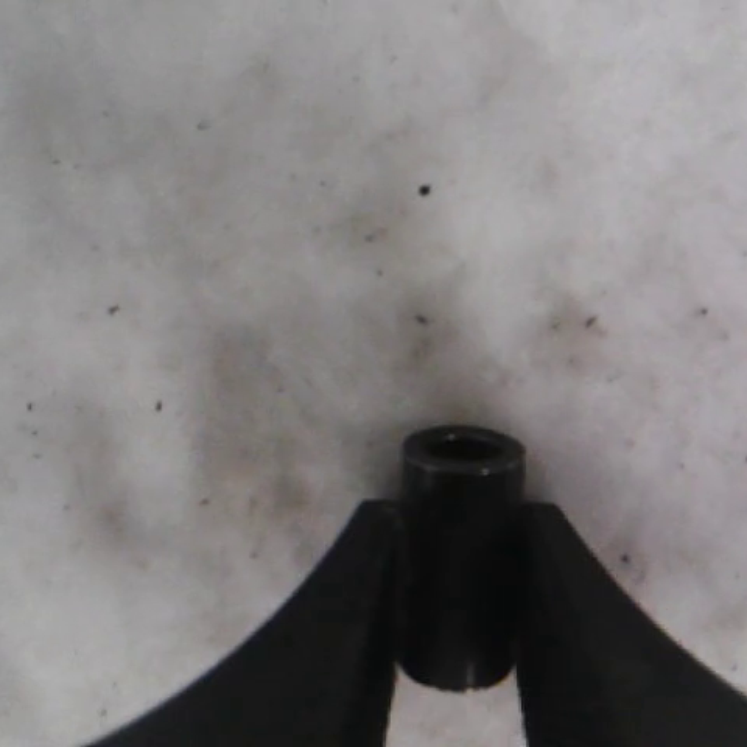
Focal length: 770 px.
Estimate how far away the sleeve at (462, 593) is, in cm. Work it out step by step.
Real size ≈ 3.7 cm
Opposite edges: (462, 425), (462, 690)
Size in pixels = 690 - 425 = 265 px
Depth = focal length * real size / size in pixels = 770 * 3.7 / 265 = 10.8 cm
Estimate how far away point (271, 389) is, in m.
0.122
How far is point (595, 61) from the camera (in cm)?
11.3
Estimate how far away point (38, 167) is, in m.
0.118
